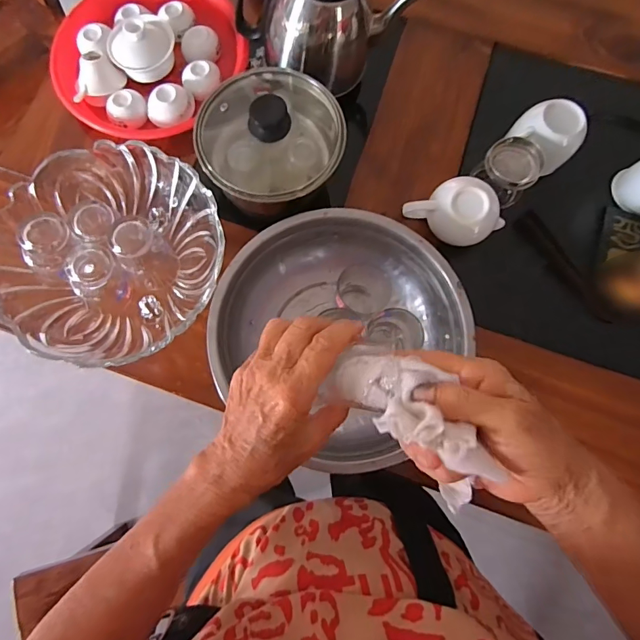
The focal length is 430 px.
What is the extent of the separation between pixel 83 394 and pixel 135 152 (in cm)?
92.1

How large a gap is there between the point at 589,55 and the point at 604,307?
355 millimetres

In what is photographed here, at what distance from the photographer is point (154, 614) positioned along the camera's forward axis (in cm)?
27.6

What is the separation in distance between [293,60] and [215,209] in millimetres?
230

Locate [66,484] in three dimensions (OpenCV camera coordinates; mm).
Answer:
(-686, 440, 1125)

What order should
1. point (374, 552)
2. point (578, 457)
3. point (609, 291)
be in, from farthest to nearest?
point (609, 291), point (374, 552), point (578, 457)

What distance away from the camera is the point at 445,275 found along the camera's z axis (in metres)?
0.463

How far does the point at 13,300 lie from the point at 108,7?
1.423 ft

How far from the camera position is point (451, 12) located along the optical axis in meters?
0.611

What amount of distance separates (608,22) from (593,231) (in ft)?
1.015

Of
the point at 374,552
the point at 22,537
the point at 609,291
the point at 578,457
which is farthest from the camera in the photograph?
the point at 22,537

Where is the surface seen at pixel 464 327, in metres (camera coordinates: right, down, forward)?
(0.142, 0.006, 0.454)

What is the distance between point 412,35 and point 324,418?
55.7cm

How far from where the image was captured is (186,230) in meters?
0.473

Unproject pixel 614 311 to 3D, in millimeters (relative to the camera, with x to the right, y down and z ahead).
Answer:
(336, -13, 540)

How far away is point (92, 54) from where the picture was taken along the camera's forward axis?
0.523m

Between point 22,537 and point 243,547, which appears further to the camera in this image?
point 22,537

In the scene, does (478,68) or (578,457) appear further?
(478,68)

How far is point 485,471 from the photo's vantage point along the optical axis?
25.9 cm

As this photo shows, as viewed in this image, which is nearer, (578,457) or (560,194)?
(578,457)

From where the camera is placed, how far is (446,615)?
29.1 centimetres

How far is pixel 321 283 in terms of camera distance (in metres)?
0.521

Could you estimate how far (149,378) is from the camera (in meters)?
0.493
